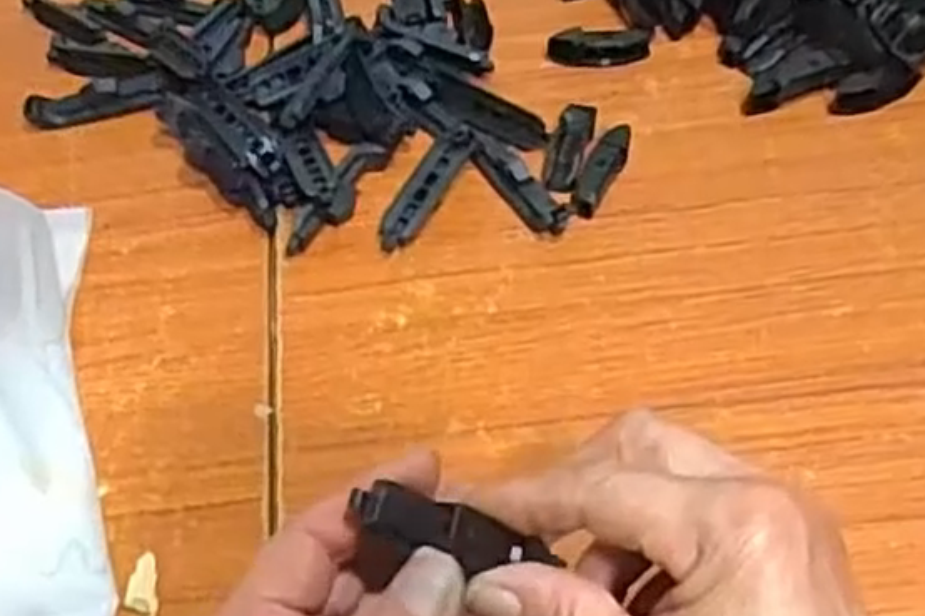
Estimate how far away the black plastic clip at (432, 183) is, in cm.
54.8
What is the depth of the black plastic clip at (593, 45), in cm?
60.7
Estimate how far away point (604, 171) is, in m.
0.542
